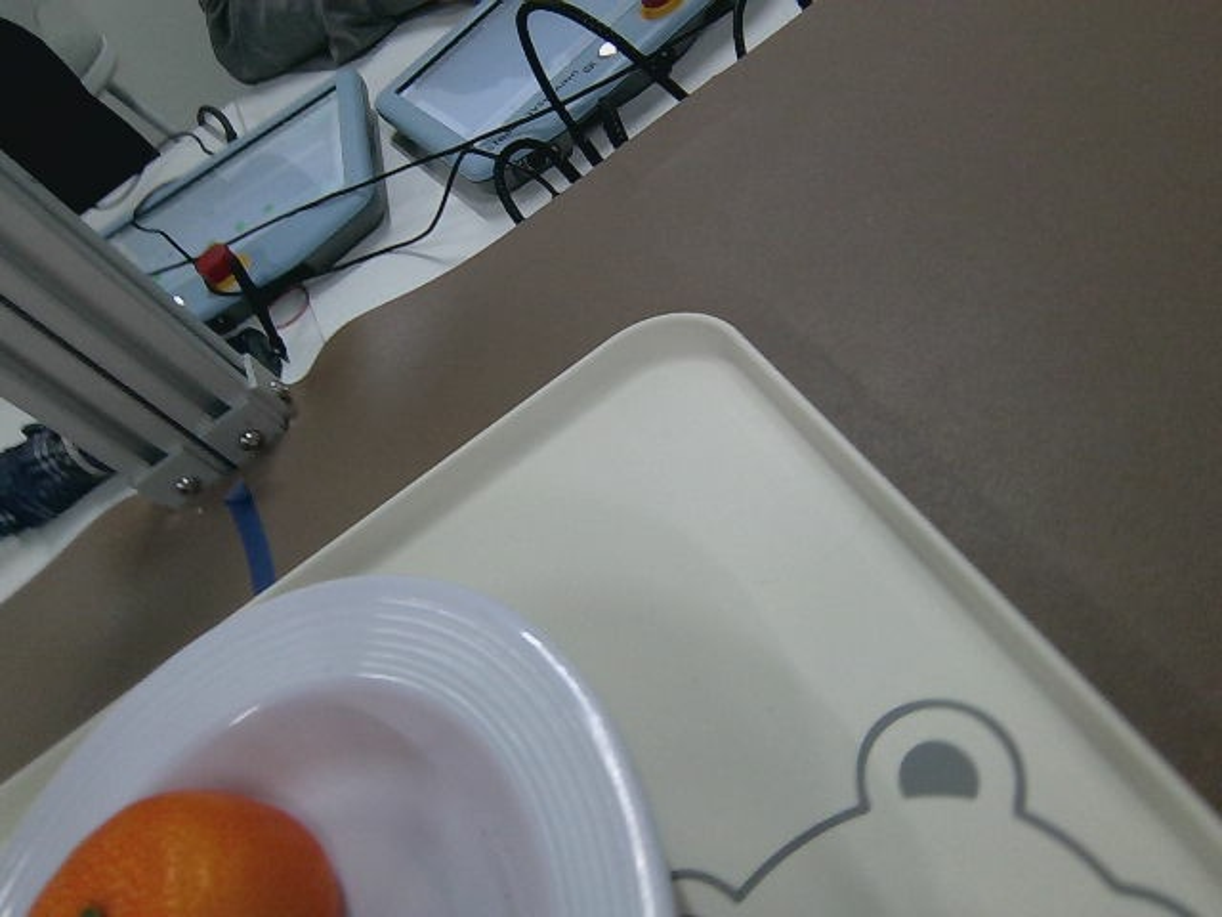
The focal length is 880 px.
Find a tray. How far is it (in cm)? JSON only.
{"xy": [854, 734], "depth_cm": 21.0}
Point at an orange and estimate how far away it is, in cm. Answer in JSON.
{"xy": [193, 851], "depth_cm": 21.3}
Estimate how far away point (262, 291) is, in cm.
64.5
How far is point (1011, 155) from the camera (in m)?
0.288
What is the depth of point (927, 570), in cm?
22.3
